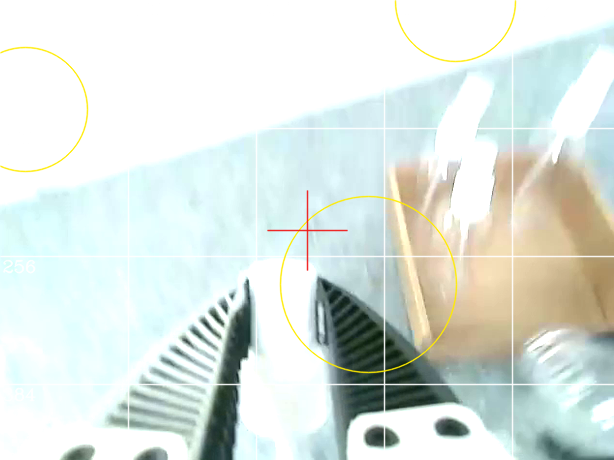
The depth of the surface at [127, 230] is 47 centimeters.
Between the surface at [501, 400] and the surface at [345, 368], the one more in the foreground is the surface at [345, 368].
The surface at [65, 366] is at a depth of 38 centimeters.
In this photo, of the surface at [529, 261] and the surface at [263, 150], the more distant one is the surface at [263, 150].
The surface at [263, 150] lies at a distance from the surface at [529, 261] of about 31 centimeters.
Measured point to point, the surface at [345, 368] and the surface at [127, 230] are 43 centimeters apart.
